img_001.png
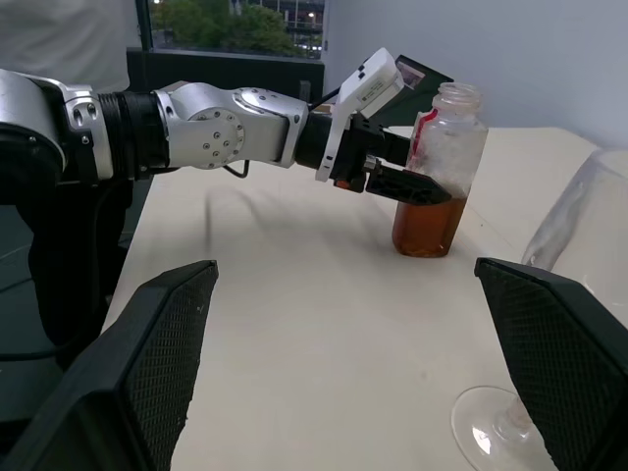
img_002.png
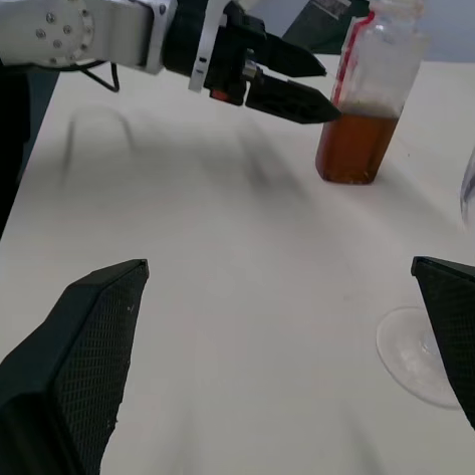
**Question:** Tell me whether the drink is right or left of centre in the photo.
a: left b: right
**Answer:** b

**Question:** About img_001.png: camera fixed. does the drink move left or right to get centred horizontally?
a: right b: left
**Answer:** b

